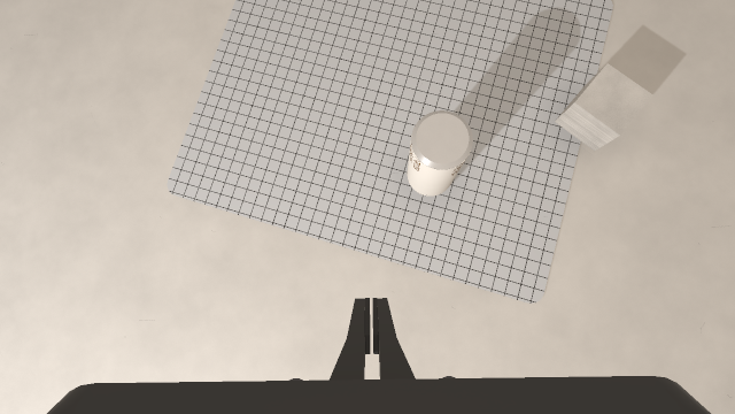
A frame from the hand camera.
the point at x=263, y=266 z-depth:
48.6 centimeters
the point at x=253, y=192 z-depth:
49.9 centimeters
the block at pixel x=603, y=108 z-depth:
42.9 centimeters
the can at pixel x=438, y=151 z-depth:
35.4 centimeters
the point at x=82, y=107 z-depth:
53.4 centimeters
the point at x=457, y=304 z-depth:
46.5 centimeters
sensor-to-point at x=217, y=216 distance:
49.9 centimeters
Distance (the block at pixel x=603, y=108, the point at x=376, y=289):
30.8 centimeters
